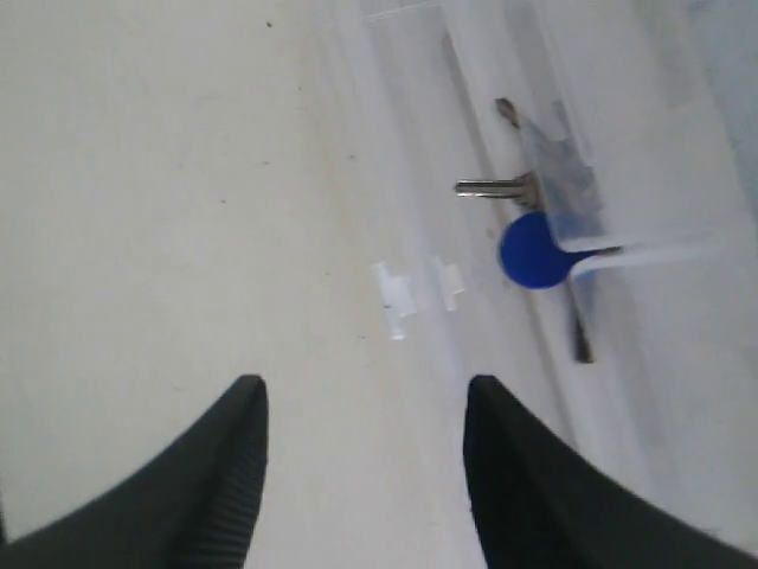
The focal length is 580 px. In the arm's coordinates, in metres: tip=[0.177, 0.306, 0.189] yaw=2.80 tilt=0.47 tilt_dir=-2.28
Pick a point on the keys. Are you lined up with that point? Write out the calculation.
Keys: pixel (539, 249)
Spot straight below the gripper: (300, 346)
Error right in the picture ≈ 0.091 m
Error up in the picture ≈ 0.047 m
Picture right, in the arm's axes = (cos(yaw), sin(yaw)) = (cos(2.80), sin(2.80)) = (-0.942, 0.335)
Picture up, in the arm's axes = (-sin(yaw), cos(yaw)) = (-0.335, -0.942)
Move = error right × picture right + error up × picture up = 0.091 × (-0.942, 0.335) + 0.047 × (-0.335, -0.942) = (-0.101, -0.014) m
New position = tip + move = (0.177, 0.306) + (-0.101, -0.014) = (0.076, 0.292) m
Length of the move = √((-0.101)² + (-0.014)²) = 0.102 m
Lined up (within 0.02 m)? 0.102 ≥ 0.02, so no
